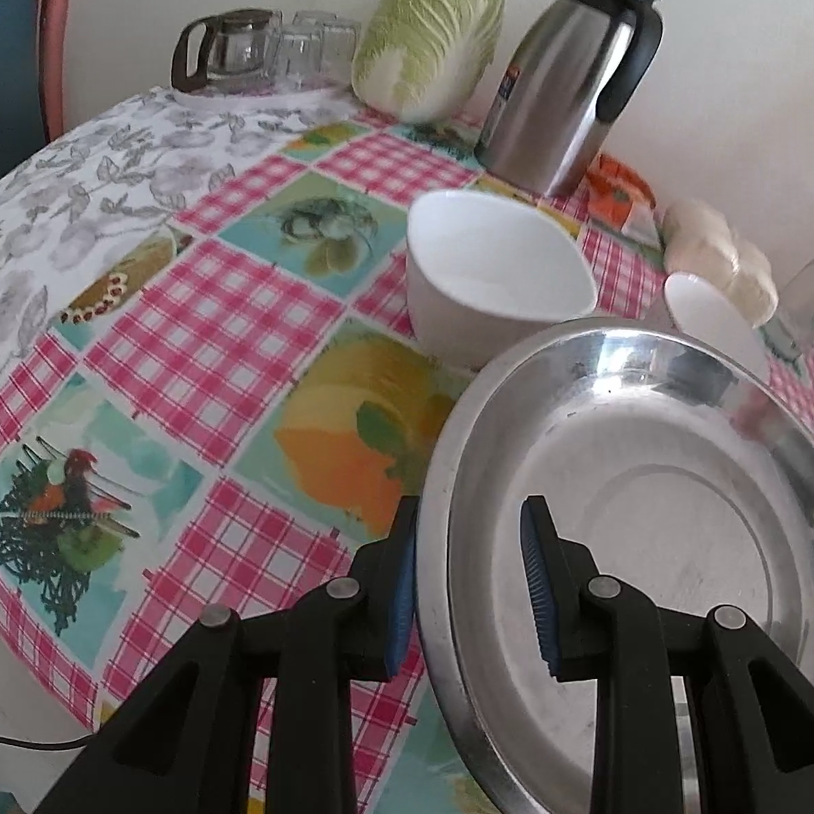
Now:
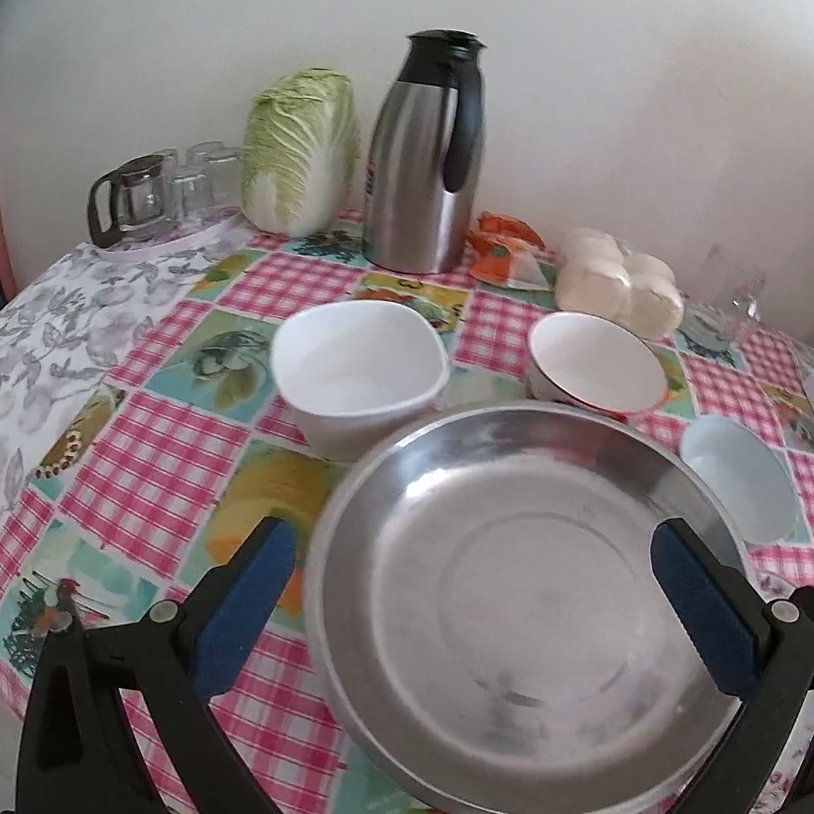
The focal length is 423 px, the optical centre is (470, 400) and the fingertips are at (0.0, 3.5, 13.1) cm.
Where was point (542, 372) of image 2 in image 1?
[674, 325]
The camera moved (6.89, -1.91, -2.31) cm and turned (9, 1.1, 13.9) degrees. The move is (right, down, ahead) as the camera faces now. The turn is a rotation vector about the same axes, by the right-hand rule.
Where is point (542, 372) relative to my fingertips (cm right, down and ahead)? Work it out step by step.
Match in image 1: (674, 325)
Lens distortion: too large to triangulate
Estimated depth ≈ 27.4 cm
Right of the camera = (x - centre x) · depth / focal length = (542 - 470) · 27.4 / 423 = 4.7 cm
Down from the camera = (y - centre y) · depth / focal length = (372 - 400) · 27.4 / 423 = -1.8 cm
Offset = (right, down, depth) - fingertips = (4.7, -1.8, 27.4) - (0.0, 3.5, 13.1) = (4.7, -5.3, 14.3) cm
Between the fingers? no
